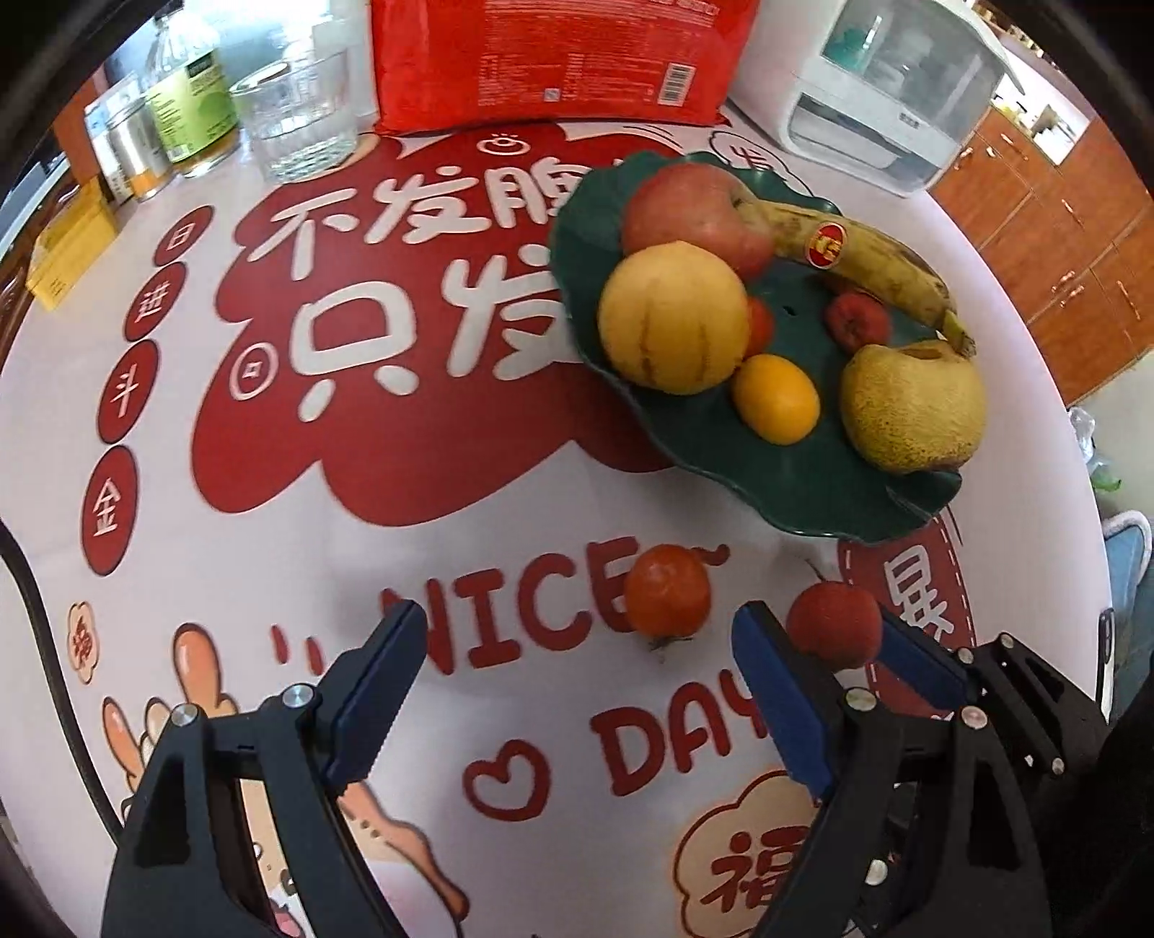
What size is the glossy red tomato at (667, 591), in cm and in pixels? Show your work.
Real span ≈ 2.8 cm
Edges: (667, 545), (667, 638)
Apparent span = 638 − 545 = 93 px
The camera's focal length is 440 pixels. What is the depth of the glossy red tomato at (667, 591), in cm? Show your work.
Distance from the camera = focal length × real span ÷ apparent span = 440 × 2.8 ÷ 93 = 13.2 cm
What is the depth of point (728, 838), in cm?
12.0
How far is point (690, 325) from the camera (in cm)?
12.2
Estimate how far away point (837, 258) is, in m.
0.16
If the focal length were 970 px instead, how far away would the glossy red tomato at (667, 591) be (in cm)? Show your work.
Distance from the camera = focal length × real span ÷ apparent span = 970 × 2.8 ÷ 93 = 29.2 cm
